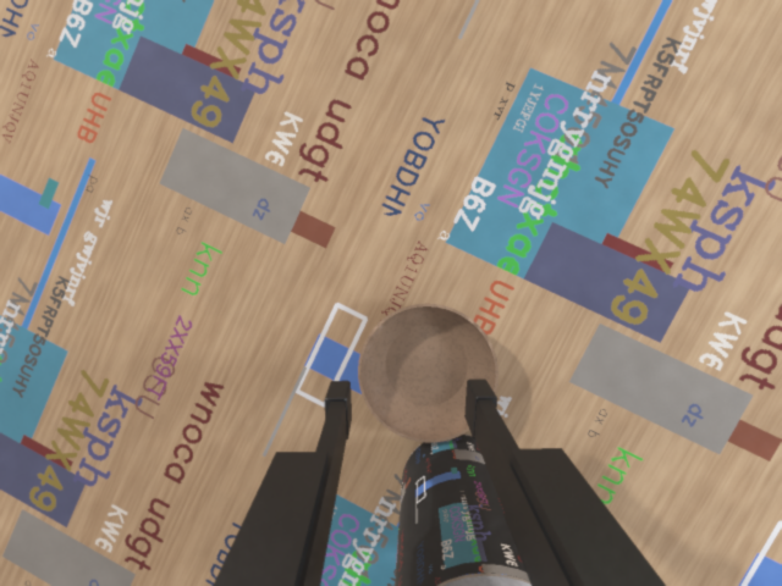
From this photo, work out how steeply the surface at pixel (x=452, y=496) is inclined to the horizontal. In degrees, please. about 90 degrees
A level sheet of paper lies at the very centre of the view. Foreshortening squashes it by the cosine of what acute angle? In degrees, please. about 5 degrees
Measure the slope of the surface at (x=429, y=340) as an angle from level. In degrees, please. about 0 degrees
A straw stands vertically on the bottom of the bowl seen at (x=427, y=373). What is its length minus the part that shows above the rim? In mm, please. about 18 mm
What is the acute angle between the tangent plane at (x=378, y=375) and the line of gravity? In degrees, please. about 57 degrees
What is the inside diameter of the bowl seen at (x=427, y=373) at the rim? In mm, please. about 84 mm
